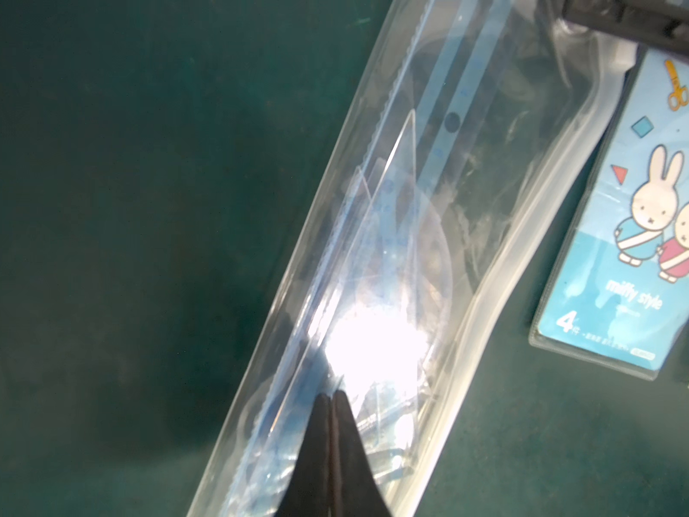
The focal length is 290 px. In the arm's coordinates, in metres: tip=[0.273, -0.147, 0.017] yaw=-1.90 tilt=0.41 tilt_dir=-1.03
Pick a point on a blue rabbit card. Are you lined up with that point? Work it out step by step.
Blue rabbit card: pixel (650, 238)
Going straight down, the gripper lands at: (320, 393)
Error right in the image ≈ 0.144 m
Error up in the image ≈ 0.049 m
Image right, in the arm's axes = (cos(yaw), sin(yaw)) = (cos(-1.90), sin(-1.90)) = (-0.323, -0.946)
Image up, in the arm's axes = (-sin(yaw), cos(yaw)) = (0.946, -0.323)
Move = error right · image right + error up · image up = 0.144 · (-0.323, -0.946) + 0.049 · (0.946, -0.323) = (0.000, -0.152) m
Goal = tip + move = (0.273, -0.147) + (0.000, -0.152) = (0.273, -0.299) m
Length of the move = √(0.000² + (-0.152)²) = 0.152 m
Lined up (within 0.02 m)? 0.152 ≥ 0.02, so no
